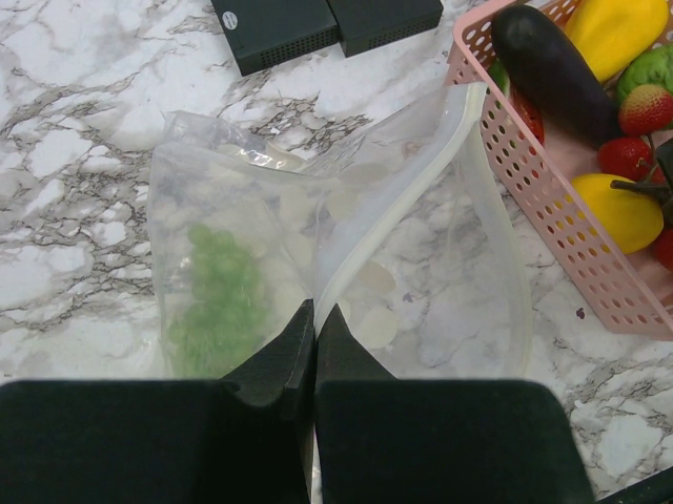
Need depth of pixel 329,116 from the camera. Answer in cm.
39.0
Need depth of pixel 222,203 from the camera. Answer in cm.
36.5
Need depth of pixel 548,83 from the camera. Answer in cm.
32.6
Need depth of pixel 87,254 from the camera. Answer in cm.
36.1
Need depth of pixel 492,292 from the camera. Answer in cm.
36.1
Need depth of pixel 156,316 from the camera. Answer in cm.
35.2
